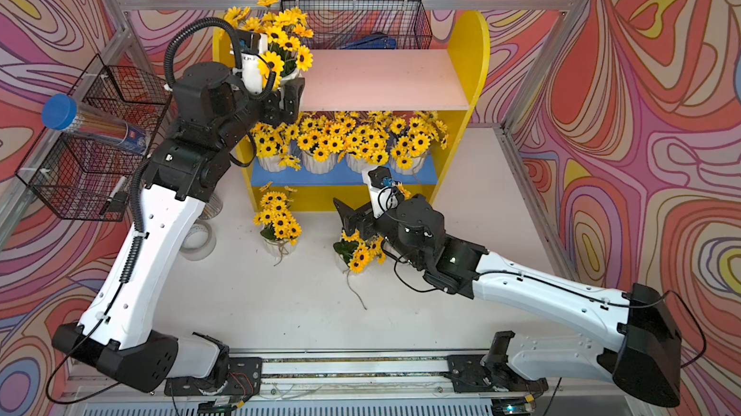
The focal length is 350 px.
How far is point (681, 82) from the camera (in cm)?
65.4
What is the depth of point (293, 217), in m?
0.849
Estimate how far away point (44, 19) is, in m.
0.690
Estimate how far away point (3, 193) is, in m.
0.603
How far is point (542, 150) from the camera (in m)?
1.078
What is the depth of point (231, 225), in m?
0.987
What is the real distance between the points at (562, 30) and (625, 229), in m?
0.541
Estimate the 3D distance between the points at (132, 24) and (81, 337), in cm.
85.1
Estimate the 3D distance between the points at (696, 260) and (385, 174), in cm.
58.8
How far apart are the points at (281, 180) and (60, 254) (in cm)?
49.8
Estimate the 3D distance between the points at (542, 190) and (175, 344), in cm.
108.3
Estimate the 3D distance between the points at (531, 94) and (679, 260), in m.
0.622
